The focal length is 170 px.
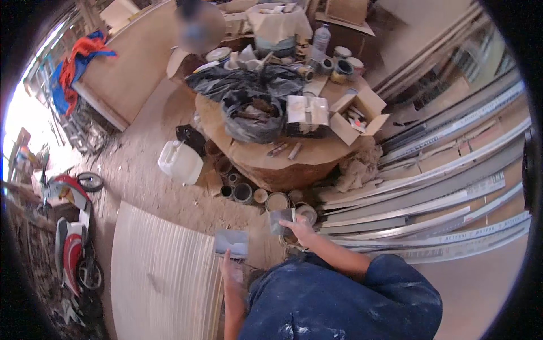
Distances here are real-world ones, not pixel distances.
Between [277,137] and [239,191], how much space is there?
0.727m

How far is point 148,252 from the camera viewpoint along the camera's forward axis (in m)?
0.637

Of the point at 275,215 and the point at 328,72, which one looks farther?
the point at 328,72

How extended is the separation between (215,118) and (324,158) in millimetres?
599

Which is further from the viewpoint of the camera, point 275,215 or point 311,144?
point 311,144

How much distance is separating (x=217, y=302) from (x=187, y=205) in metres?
1.103

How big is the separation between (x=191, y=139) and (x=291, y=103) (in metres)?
1.134

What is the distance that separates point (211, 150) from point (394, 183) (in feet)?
4.826

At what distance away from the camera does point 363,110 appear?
0.765 meters

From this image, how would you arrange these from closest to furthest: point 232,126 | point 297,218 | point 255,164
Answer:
point 297,218, point 232,126, point 255,164

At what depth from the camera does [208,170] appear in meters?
1.551

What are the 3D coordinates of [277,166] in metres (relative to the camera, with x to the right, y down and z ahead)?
(0.026, -0.021, 0.818)

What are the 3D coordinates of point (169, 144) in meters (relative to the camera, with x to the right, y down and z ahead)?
(-0.865, -0.218, 1.279)

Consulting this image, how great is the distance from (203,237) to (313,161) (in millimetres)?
614

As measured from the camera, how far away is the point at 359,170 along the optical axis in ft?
3.185

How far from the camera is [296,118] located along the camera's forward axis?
0.702 meters

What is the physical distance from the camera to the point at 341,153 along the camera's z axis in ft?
2.782

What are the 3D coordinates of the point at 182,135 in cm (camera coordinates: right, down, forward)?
(-87.9, -34.8, 152.6)

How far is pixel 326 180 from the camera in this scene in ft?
3.822

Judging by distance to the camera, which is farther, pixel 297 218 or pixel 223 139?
pixel 223 139

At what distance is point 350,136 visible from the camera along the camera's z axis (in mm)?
704

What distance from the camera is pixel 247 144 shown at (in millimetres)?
810

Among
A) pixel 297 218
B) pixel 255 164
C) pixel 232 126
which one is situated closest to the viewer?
pixel 297 218
